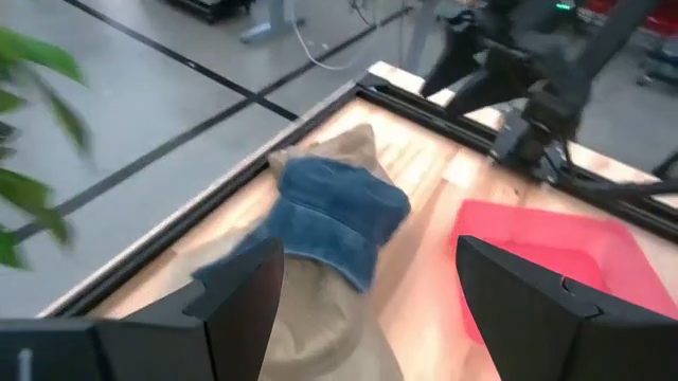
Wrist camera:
Prompt: What lateral offset separates the blue hat at [339, 215] from the gripper's fingertips? (Unit: centimetres) Leave out the unit. Use signs: + is right.
Response: -1.4

Prompt: How far past the fingertips, in the pointing direction, is the blue hat at [339, 215]? (Unit: centimetres) Leave out the unit.
Response: 27.7

